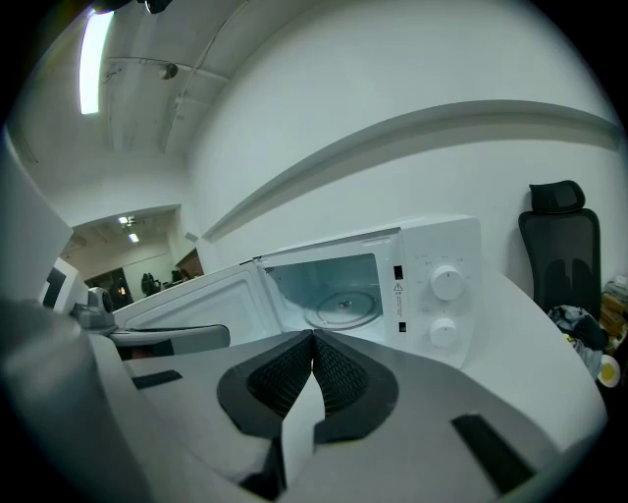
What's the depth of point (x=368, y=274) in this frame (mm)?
Depth: 511 millimeters.
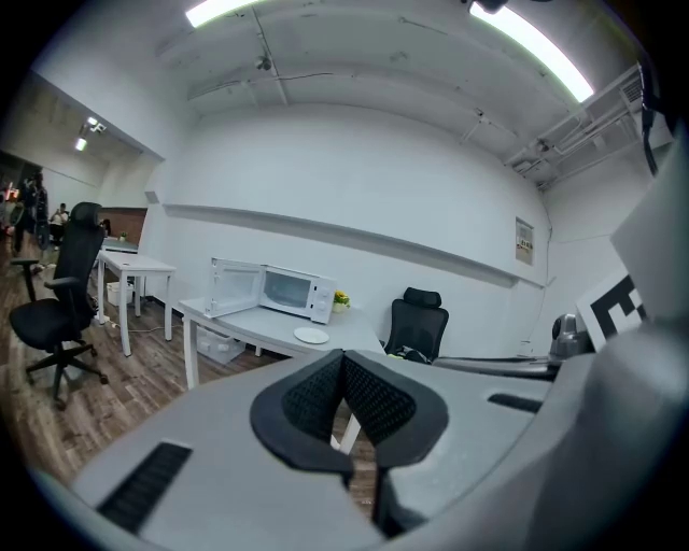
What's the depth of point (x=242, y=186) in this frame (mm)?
Depth: 1475 millimeters.
